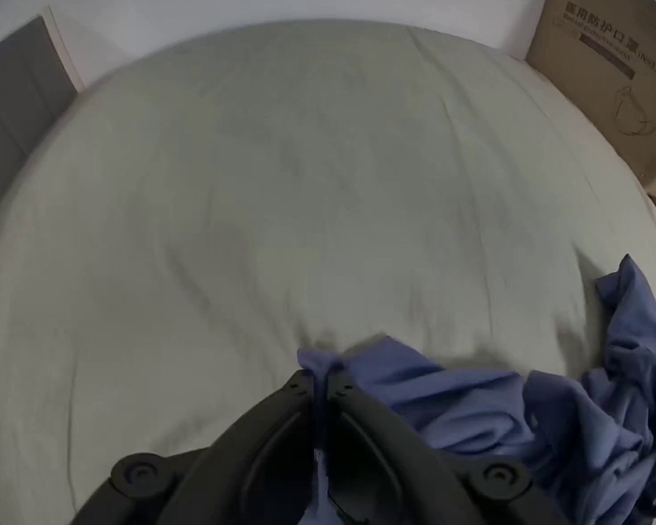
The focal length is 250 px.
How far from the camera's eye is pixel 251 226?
0.152 meters

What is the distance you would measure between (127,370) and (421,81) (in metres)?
0.416

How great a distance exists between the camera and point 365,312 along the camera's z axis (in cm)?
13.0

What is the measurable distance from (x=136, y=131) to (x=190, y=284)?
8.97 inches

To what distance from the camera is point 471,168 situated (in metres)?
0.187

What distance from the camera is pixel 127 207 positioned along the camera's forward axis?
0.159 m

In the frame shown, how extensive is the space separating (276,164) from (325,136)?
5.1 centimetres

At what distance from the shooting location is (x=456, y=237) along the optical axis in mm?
153

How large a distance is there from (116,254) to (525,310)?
28.1 cm

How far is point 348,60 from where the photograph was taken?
0.290 metres

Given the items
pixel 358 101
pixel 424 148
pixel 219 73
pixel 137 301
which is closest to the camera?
pixel 137 301

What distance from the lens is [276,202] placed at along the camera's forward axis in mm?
160

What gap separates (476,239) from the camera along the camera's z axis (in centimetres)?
15.3

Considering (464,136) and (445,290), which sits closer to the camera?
(445,290)

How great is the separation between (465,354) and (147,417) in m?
0.177

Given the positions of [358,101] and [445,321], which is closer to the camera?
[445,321]

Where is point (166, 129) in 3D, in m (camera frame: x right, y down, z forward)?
(-0.167, -0.139, 0.206)

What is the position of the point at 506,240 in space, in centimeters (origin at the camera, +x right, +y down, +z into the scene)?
(13.0, -1.6, 15.5)

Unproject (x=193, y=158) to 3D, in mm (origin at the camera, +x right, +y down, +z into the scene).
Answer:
(-112, -87, 181)

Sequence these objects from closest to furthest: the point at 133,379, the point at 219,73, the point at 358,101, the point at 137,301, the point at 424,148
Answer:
the point at 133,379 < the point at 137,301 < the point at 424,148 < the point at 358,101 < the point at 219,73

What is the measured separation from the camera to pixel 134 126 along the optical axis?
217 mm

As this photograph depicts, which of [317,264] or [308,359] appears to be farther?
[317,264]

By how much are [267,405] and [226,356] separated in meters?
0.052
